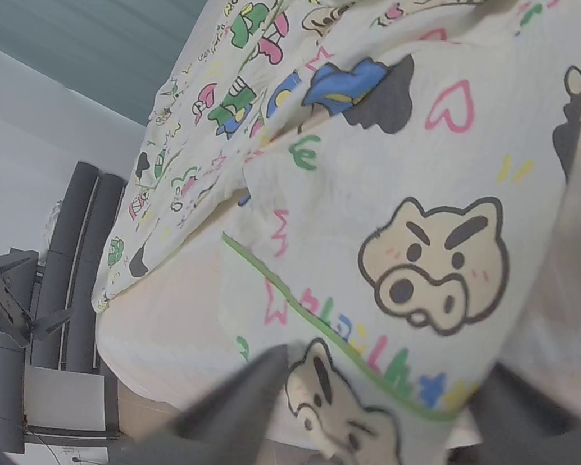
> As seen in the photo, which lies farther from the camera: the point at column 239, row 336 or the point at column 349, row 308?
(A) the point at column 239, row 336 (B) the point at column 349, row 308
A
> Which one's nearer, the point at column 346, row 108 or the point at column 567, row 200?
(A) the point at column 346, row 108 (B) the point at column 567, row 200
B
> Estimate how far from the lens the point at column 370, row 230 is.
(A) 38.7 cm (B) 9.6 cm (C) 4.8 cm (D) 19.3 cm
B
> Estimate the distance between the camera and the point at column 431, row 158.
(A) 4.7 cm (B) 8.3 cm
B
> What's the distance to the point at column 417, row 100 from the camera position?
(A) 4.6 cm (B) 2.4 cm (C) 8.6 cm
C
